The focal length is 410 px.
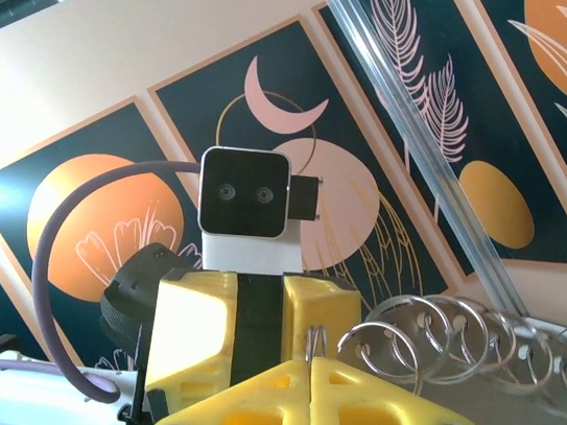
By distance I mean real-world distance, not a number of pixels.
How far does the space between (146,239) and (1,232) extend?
23.9 cm

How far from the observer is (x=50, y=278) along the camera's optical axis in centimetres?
72.6

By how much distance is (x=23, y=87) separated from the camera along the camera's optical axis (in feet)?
2.42

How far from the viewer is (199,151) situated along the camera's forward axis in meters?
0.77

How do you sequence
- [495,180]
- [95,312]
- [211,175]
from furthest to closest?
[95,312] > [495,180] > [211,175]

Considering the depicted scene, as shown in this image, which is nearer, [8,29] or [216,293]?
[216,293]

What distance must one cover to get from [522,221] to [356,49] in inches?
17.55

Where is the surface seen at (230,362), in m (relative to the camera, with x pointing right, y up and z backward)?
(-0.014, -0.040, -0.110)

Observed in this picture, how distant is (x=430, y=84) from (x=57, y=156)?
66.4 centimetres

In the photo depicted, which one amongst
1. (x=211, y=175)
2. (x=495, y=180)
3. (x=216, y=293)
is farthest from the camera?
(x=495, y=180)

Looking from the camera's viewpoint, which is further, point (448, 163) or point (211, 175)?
point (448, 163)

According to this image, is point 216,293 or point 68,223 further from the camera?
point 68,223

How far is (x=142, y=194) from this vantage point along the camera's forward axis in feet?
2.48

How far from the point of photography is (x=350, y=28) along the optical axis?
80.5 cm

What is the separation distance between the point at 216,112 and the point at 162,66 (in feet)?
0.41

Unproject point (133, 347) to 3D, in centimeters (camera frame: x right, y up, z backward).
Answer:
(-10.0, -8.9, -27.3)

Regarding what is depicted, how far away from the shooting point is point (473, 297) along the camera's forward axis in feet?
2.68

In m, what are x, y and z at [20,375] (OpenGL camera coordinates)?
(-0.215, -0.133, -0.338)

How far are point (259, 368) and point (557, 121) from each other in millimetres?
527

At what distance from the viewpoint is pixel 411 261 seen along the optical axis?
0.81 m

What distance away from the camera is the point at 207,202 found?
20.1 cm

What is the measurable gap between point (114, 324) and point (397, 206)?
2.114ft

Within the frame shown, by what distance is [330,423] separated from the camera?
62mm
